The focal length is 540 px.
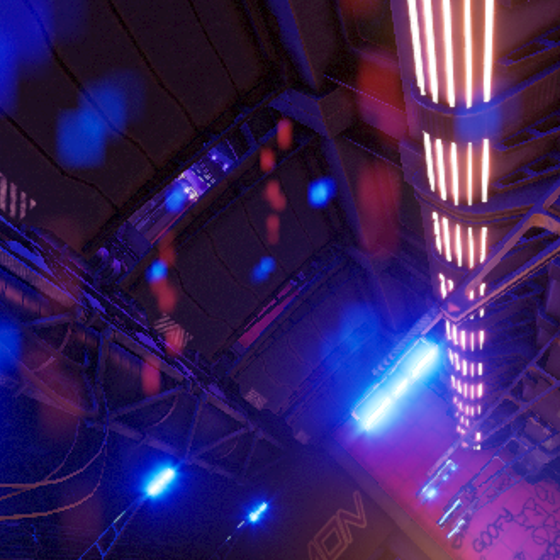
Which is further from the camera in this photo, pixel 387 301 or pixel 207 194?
pixel 387 301

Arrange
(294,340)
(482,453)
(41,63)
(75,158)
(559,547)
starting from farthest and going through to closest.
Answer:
(482,453)
(559,547)
(294,340)
(75,158)
(41,63)

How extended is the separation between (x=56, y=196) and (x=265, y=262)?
17.2ft

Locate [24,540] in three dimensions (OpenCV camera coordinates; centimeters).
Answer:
(-1095, 1100, 2308)

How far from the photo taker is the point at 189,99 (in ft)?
24.8

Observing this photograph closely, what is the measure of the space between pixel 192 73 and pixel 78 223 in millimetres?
2657

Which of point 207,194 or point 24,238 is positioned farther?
point 24,238

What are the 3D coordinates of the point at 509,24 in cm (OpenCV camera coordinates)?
(182, -206, 439)

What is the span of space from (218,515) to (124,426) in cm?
1085

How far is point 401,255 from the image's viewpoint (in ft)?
40.6

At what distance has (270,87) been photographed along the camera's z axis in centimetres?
837

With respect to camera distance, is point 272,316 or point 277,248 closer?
point 277,248

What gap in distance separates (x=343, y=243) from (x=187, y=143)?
5.28 m

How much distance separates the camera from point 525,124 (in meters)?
5.58

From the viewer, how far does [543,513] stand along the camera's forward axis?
1826 centimetres

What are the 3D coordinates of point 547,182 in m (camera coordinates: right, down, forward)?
(2.95, -1.12, 6.34)

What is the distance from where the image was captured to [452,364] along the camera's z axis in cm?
1237

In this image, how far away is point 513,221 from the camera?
21.5 ft

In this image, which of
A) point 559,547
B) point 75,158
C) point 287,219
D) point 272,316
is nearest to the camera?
point 75,158

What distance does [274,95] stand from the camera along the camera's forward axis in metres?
8.00

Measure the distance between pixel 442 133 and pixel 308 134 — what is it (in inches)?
165

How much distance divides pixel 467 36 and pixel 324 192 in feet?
21.2

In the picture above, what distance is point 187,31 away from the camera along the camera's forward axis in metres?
6.85
